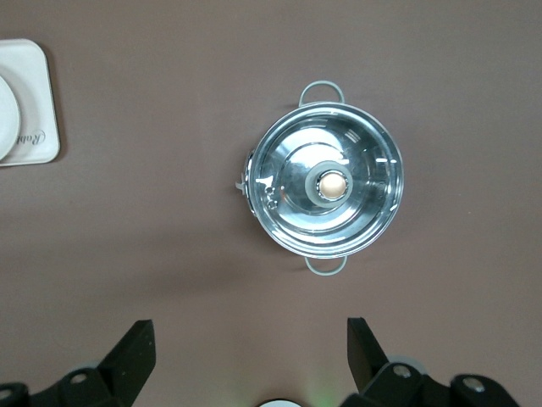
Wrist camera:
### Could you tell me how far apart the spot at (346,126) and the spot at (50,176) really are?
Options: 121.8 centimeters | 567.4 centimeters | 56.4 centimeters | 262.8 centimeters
56.4 centimeters

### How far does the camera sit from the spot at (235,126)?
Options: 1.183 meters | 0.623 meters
0.623 meters

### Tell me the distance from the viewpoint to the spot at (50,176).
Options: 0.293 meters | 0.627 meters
0.627 meters

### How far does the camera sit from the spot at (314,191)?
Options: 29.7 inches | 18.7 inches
18.7 inches

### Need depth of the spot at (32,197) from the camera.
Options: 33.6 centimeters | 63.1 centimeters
63.1 centimeters

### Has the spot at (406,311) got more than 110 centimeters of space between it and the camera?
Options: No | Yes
No

